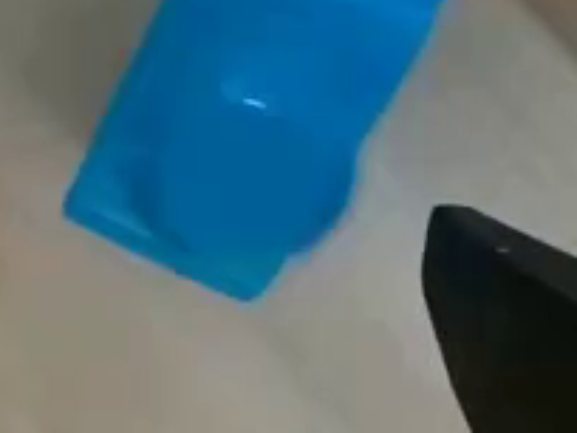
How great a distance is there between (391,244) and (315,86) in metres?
0.06

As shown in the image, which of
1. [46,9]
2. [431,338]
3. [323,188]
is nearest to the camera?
[323,188]

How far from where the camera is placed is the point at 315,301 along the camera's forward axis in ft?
0.57

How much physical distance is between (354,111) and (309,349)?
7.0 centimetres

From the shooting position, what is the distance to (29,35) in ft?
0.50

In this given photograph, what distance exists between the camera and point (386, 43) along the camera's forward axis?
0.12 metres

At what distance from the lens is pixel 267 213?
0.12m

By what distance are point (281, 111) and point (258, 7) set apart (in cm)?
1.4

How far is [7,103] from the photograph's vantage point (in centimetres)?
15.7

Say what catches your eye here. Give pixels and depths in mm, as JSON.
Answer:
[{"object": "small blue plastic block", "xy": [250, 63], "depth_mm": 116}]

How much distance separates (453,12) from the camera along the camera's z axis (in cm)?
15.2

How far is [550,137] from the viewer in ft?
0.53

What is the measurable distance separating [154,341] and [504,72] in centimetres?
8.0

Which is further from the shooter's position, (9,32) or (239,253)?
(9,32)

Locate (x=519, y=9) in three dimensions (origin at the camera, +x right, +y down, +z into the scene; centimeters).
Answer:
(3.6, -3.3, 15.2)

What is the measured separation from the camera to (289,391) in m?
0.18

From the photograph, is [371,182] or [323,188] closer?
[323,188]

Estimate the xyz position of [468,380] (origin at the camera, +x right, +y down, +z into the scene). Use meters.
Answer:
(0.018, 0.017, 0.105)
